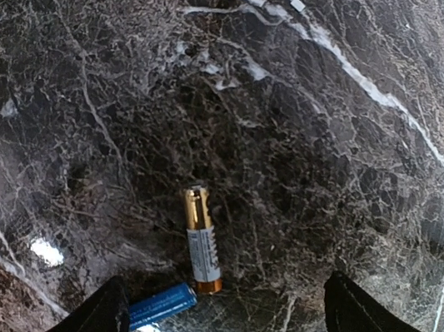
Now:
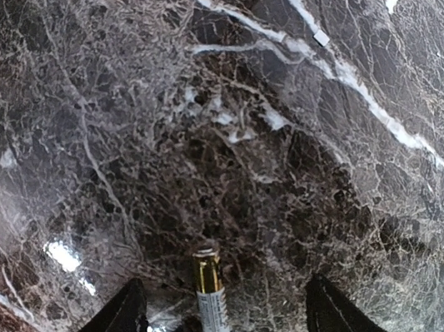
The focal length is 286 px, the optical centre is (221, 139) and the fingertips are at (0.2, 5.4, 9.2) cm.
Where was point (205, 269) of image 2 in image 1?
[195, 203]
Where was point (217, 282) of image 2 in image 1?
[207, 218]
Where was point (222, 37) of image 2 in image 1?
[210, 1]
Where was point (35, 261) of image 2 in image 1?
[29, 209]
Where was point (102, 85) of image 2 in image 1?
[101, 39]
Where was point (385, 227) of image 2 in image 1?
[364, 177]
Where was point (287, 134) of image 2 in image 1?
[268, 84]
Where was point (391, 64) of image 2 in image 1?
[362, 31]
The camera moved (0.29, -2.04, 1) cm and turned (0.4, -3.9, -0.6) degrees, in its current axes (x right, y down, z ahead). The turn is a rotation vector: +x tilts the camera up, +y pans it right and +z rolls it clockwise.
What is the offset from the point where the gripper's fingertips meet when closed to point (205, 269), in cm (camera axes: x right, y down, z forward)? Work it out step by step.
Same point in image 1: (195, 203)
Lens distortion: too large to triangulate
Depth ≈ 9.0 cm
Right of the camera ≈ -0.5 cm
Down from the camera ≈ 4.4 cm
Offset = (right, down, depth) − fingertips = (-0.5, 4.4, 9.0) − (0.2, 5.4, 9.2) = (-0.7, -1.0, -0.2) cm
Between the fingers? maybe
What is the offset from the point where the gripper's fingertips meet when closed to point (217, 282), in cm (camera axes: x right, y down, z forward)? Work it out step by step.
Same point in image 1: (207, 218)
Lens distortion: too large to triangulate
Depth ≈ 9.1 cm
Right of the camera ≈ -0.1 cm
Down from the camera ≈ 4.9 cm
Offset = (right, down, depth) − fingertips = (-0.1, 4.9, 9.1) − (0.2, 5.4, 9.2) = (-0.3, -0.5, -0.1) cm
Between the fingers? yes
